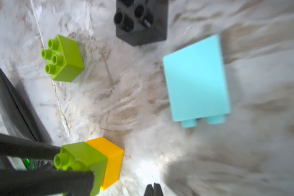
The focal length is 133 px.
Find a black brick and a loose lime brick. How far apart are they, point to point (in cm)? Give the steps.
Black brick: at (140, 20), depth ≈ 7.9 cm
Loose lime brick: at (65, 59), depth ≈ 12.8 cm
Offset in the image plane ≈ 7.7 cm
Depth offset = 12.8 − 7.9 = 4.9 cm
Total distance = √(offset in the image plane² + depth offset²) = √(7.7² + 4.9²) = 9.1 cm
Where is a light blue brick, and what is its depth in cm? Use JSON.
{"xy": [196, 79], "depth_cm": 7.4}
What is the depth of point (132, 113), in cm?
11.7
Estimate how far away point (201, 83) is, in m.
0.073
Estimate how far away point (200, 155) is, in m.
0.091
